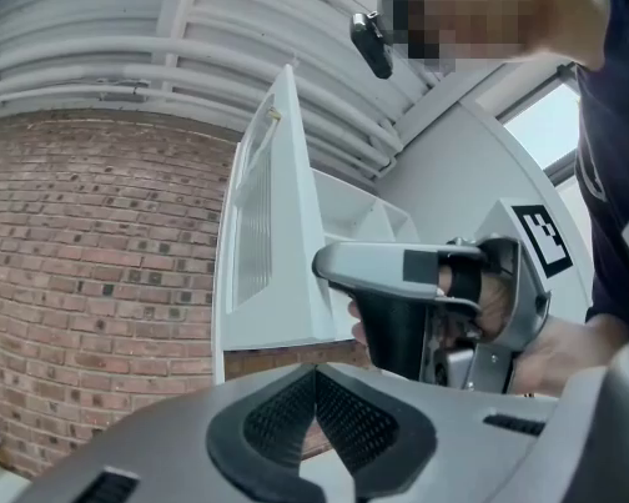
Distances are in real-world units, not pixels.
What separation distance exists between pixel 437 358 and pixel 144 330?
29.25 inches

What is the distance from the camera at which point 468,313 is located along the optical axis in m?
0.10

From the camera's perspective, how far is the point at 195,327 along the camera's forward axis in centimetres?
54.2

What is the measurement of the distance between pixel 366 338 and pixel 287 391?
85 mm

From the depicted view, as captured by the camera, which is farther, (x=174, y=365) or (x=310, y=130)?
(x=310, y=130)

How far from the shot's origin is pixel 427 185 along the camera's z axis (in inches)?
53.29

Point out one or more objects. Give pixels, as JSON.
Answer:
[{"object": "door", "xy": [271, 232]}]

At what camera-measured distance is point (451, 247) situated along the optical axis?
0.326ft

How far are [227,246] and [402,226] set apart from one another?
3.426 ft

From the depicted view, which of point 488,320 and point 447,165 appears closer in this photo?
point 488,320

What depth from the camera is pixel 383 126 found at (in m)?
1.50

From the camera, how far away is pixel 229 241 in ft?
1.31

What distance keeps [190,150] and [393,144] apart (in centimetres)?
135.7

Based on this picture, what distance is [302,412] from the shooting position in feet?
0.26

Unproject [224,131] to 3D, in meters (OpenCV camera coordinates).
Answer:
(-0.569, -0.780, 1.056)

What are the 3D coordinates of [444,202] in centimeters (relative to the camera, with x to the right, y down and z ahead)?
(94.5, -37.6, 121.4)

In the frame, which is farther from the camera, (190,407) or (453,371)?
(453,371)

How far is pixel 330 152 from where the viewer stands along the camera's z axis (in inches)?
55.15
